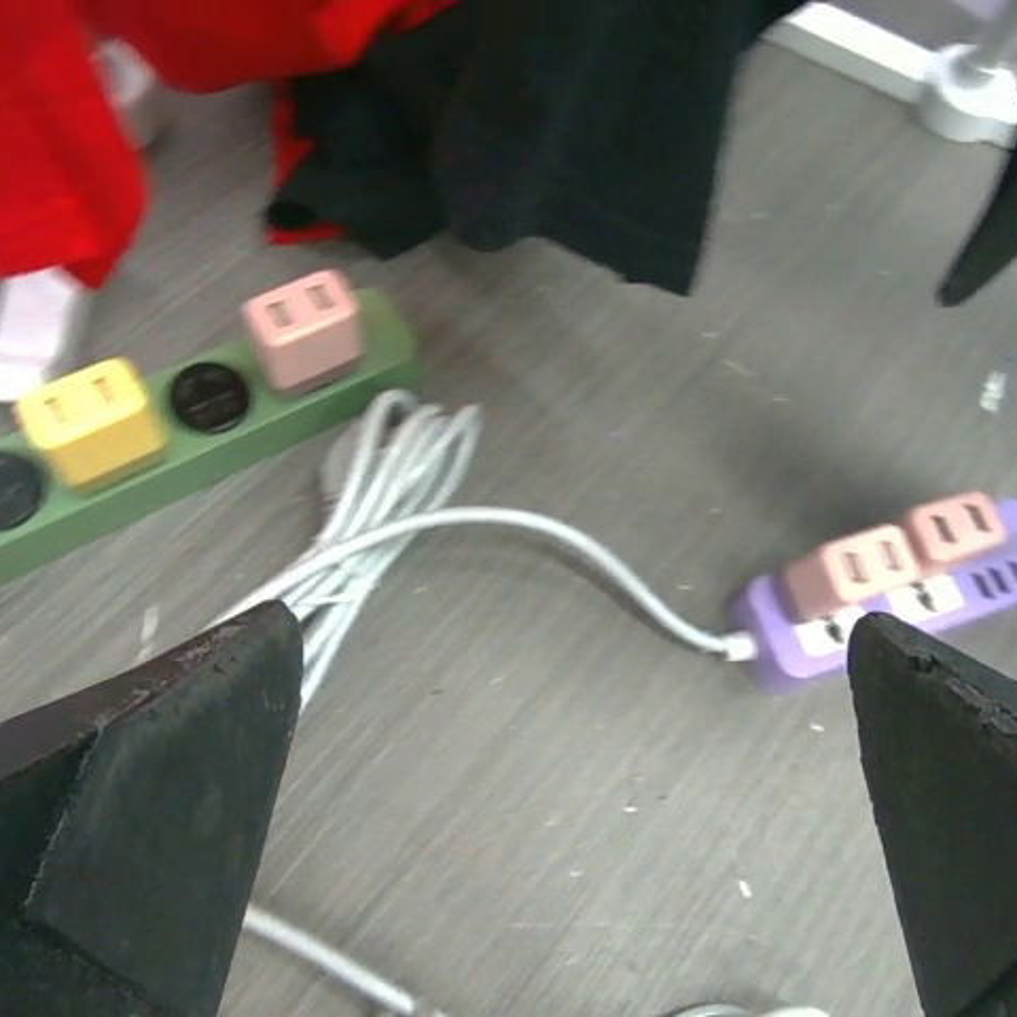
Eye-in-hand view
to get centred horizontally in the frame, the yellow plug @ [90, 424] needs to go right.
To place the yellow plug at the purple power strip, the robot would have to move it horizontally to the right in the image.
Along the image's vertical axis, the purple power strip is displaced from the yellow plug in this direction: down.
